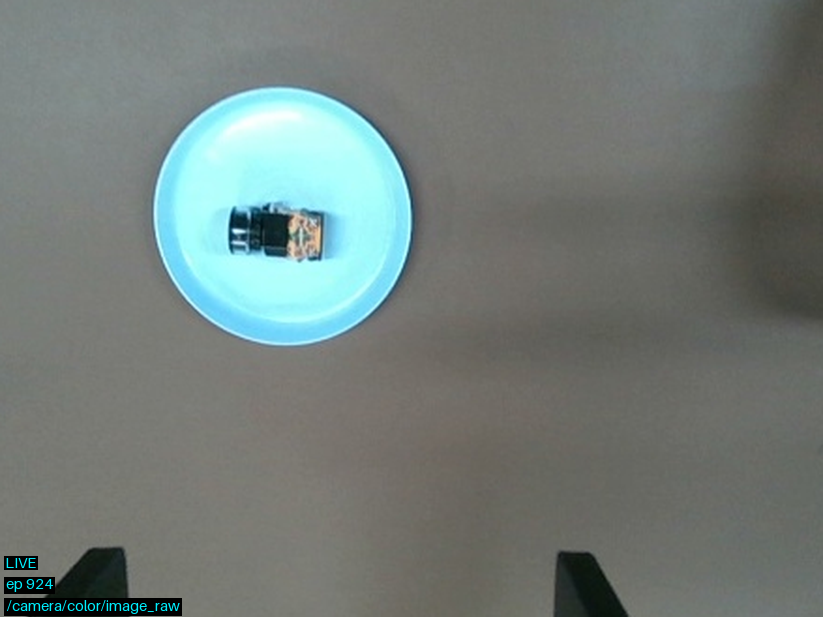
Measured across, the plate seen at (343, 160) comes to 18.5 cm.
